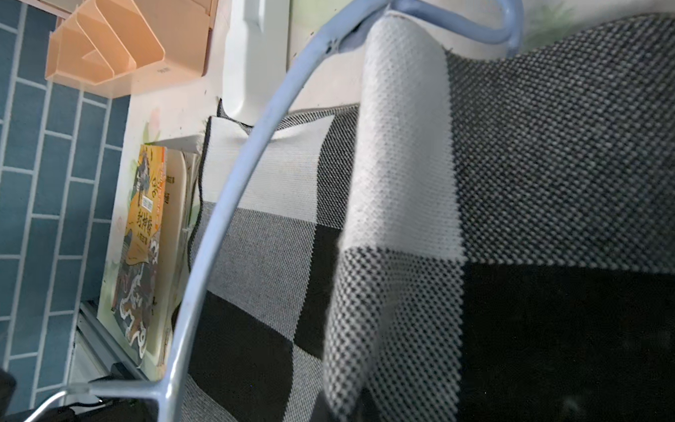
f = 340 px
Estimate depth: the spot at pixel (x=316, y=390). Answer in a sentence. The depth of the spot at pixel (x=316, y=390) is 0.197 meters.
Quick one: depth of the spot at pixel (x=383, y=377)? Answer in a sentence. The distance between the lens and the spot at pixel (x=383, y=377) is 0.090 meters.
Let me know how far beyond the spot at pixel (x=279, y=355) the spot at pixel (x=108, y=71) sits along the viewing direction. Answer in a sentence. The extra depth of the spot at pixel (x=108, y=71) over the spot at pixel (x=279, y=355) is 0.280 meters.
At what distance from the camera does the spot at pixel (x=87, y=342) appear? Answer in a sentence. The depth of the spot at pixel (x=87, y=342) is 0.549 meters.
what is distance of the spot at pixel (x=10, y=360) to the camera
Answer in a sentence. The spot at pixel (x=10, y=360) sits 0.532 meters from the camera.
